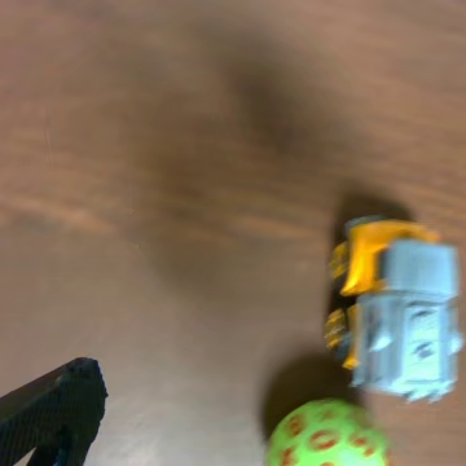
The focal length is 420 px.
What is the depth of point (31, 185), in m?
0.249
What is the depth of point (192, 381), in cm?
24.9
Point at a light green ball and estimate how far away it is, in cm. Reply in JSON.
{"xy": [325, 435], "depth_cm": 20.5}
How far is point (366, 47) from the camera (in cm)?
31.5
